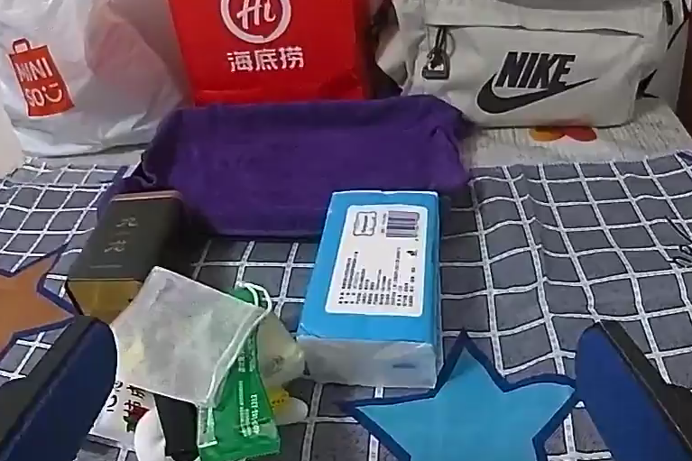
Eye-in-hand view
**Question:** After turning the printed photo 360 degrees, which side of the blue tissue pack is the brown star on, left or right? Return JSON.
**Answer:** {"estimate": "left"}

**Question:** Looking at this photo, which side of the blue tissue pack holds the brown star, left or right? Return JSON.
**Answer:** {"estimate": "left"}

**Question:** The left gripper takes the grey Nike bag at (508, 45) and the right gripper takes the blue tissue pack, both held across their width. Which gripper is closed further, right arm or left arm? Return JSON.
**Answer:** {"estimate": "right arm"}

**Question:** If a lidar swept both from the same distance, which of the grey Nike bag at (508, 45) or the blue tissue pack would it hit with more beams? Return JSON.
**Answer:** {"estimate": "the grey Nike bag"}

